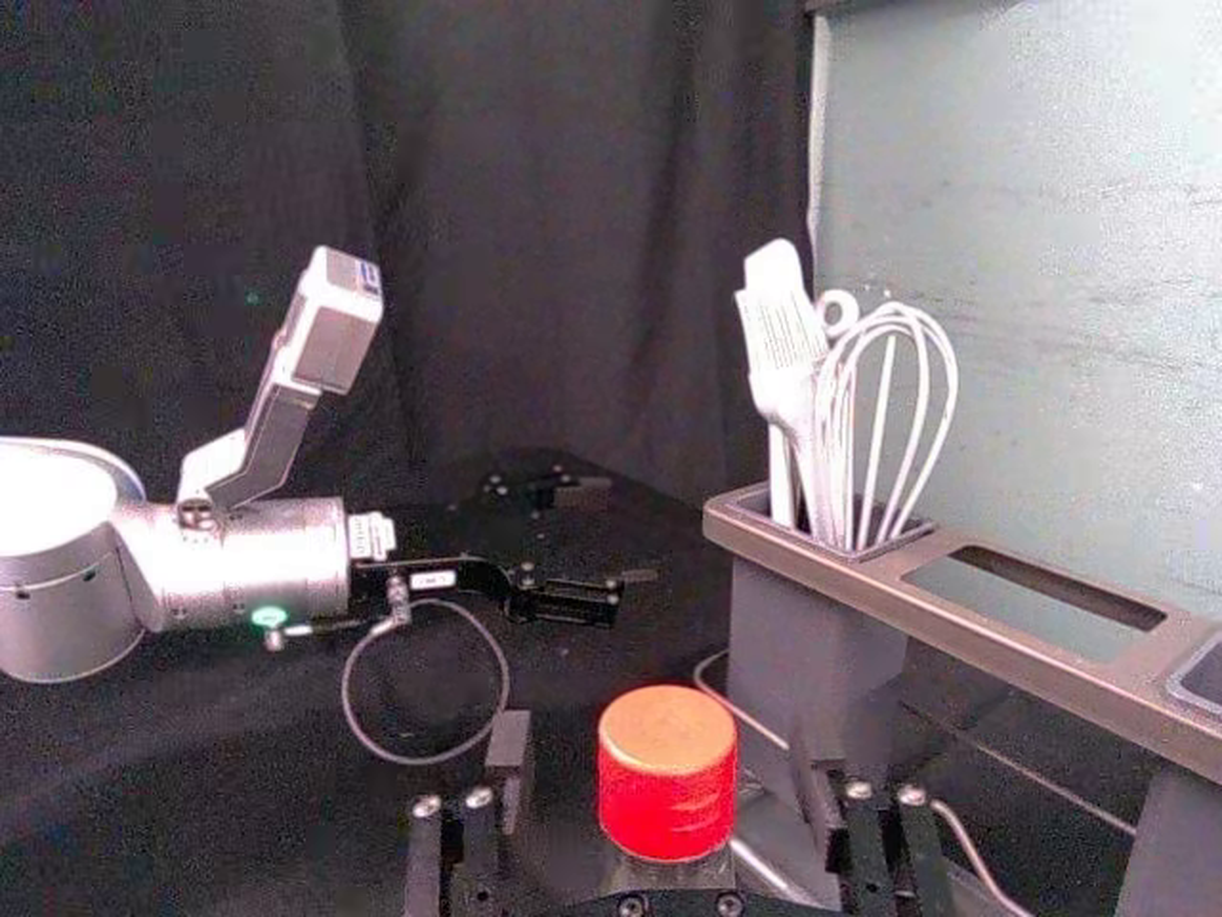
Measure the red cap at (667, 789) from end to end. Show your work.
Physical size ≈ 3.6 cm
Edges: (667, 684), (667, 864)
Size in the image = 864 − 684 = 180 px
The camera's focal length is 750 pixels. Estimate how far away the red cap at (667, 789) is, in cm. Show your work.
Distance = focal length × physical size / size in the image = 750 × 3.6 / 180 = 15.0 cm
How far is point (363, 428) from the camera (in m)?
0.780
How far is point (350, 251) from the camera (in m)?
0.717
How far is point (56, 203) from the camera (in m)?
0.598
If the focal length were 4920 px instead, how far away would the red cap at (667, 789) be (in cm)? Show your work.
Distance = focal length × physical size / size in the image = 4920 × 3.6 / 180 = 98.4 cm
